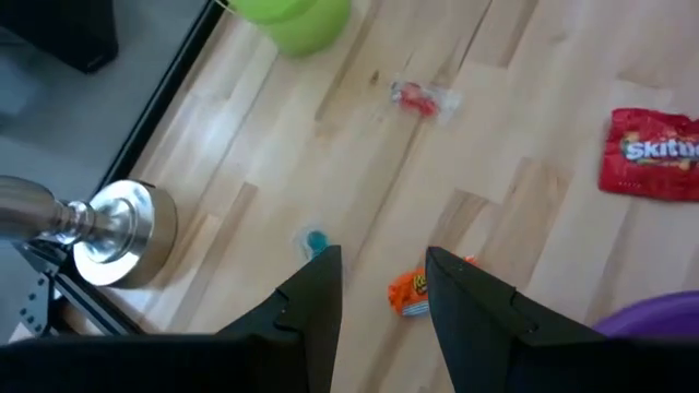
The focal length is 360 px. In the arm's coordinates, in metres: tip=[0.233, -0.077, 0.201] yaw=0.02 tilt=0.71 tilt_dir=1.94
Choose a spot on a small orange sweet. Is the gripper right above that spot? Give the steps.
Small orange sweet: pixel (410, 292)
Going straight down, the gripper lands at: (436, 295)
Gap right in the picture ≈ -0.021 m
Gap up in the picture ≈ 0.002 m
Picture right, in the arm's axes = (cos(yaw), sin(yaw)) = (cos(0.02), sin(0.02)) = (1.000, 0.020)
Picture up, in the arm's axes = (-sin(yaw), cos(yaw)) = (-0.020, 1.000)
Move = gap right × picture right + gap up × picture up = -0.021 × (1.000, 0.020) + 0.002 × (-0.020, 1.000) = (-0.021, 0.002) m
New position = tip + move = (0.233, -0.077) + (-0.021, 0.002) = (0.212, -0.075) m
Distance to move = √((-0.021)² + 0.002²) = 0.021 m
Lined up (within 0.02 m)? 0.021 ≥ 0.02, so no
